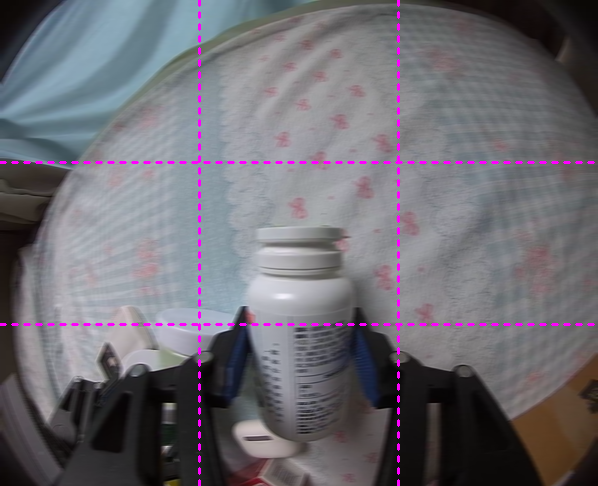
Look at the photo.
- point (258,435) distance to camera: 14.2 centimetres.
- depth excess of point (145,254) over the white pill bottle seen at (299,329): 11.9 centimetres.
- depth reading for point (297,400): 8.4 centimetres.
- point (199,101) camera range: 19.8 centimetres.
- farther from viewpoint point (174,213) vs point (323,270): Point (174,213).
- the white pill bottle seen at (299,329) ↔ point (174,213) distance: 17.6 centimetres.
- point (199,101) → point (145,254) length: 18.0 centimetres.
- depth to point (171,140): 20.5 centimetres.
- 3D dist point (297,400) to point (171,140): 26.7 centimetres.
